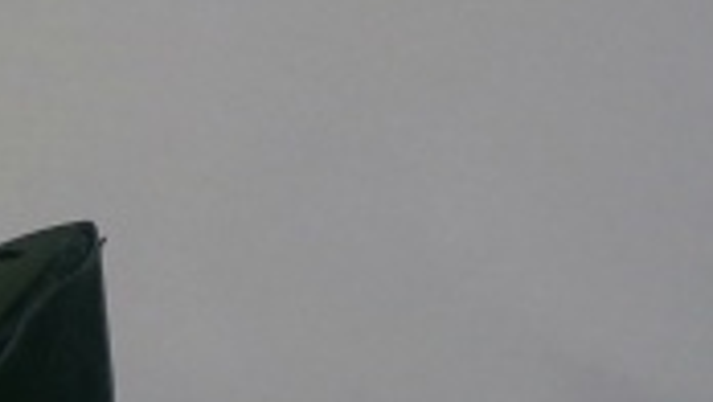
Tell me the distance between pixel (22, 215) and pixel (612, 367). (Unit: mm) Roughly is fine. Say it as you would aloud. One hundred thirty-nine millimetres
Tell me the distance between pixel (514, 244) and pixel (239, 55). (Unit: mm) Roughly is fine. Say it as you would aloud. One hundred nine millimetres
Tell me the distance between pixel (637, 34) and pixel (190, 121). (Unit: mm) Roughly is fine. Say it as you would aloud. One hundred thirty-two millimetres
Pixel (612, 367) is it farther from camera than pixel (637, 34)? No
Give the depth of pixel (190, 121) relative to the camera. (Unit: mm) Roughly is fine. Say it as you would aloud. Two hundred thirty-nine millimetres
